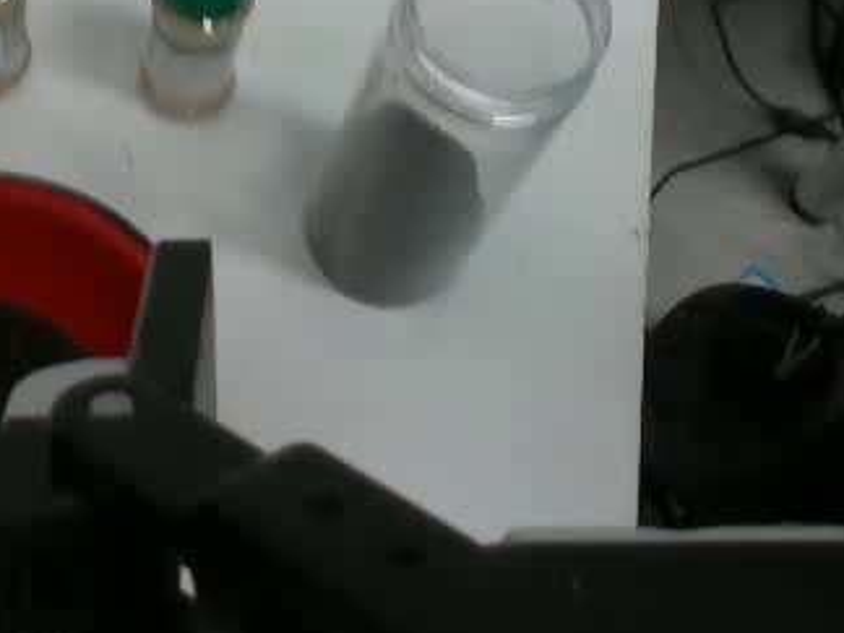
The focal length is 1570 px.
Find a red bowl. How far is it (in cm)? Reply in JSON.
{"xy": [32, 246], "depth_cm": 54.6}
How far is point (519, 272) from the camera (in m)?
0.613
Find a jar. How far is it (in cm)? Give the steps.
Position in the image: (496, 42)
Edge pixels: (366, 75), (537, 154)
Size in the image = √((537 - 366)² + (154 - 75)²) = 188 px
Actual size ≈ 5.8 cm
Depth = focal length × actual size / size in the image = 1570 × 5.8 / 188 = 48.4 cm
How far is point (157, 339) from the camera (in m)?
0.157
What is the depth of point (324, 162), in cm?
62.2
